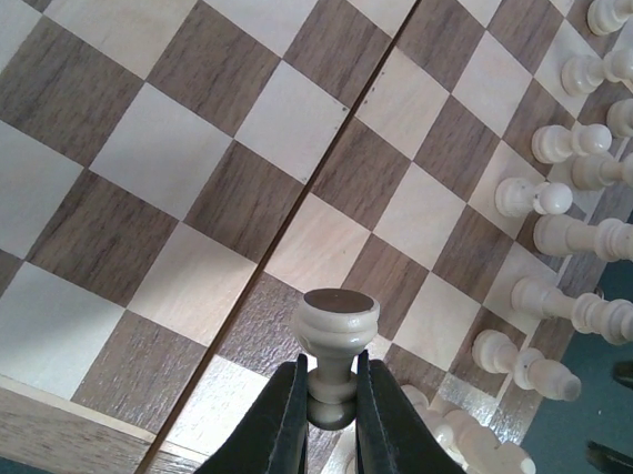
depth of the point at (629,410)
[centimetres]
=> Depth: 24.7 centimetres.
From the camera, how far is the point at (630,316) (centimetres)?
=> It's 13.9 centimetres away.
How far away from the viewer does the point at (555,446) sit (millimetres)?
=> Somewhere near 229 millimetres.
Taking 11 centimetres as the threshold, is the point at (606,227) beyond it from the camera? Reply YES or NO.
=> YES
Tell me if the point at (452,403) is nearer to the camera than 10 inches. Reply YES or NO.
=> YES
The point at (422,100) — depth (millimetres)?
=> Roughly 158 millimetres.
